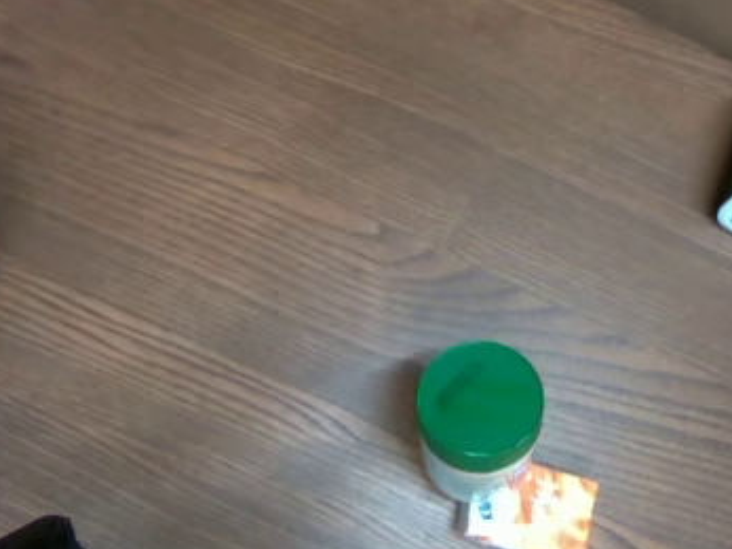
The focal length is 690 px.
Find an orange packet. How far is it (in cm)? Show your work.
Pixel: (528, 520)
Opposite edges: (484, 497), (590, 527)
Size in pixels = √((590 − 484)² + (527 − 497)²) = 110 px
Actual size ≈ 6.7 cm
Depth = focal length × actual size ÷ size in pixels = 690 × 6.7 ÷ 110 = 42.0 cm
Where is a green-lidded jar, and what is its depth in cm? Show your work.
Pixel: (482, 389)
Opposite edges: (480, 343), (480, 493)
Size in pixels = 493 − 343 = 150 px
Actual size ≈ 8.2 cm
Depth = focal length × actual size ÷ size in pixels = 690 × 8.2 ÷ 150 = 37.7 cm
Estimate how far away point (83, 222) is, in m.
0.427
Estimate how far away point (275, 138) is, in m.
0.462
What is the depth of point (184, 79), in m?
0.461
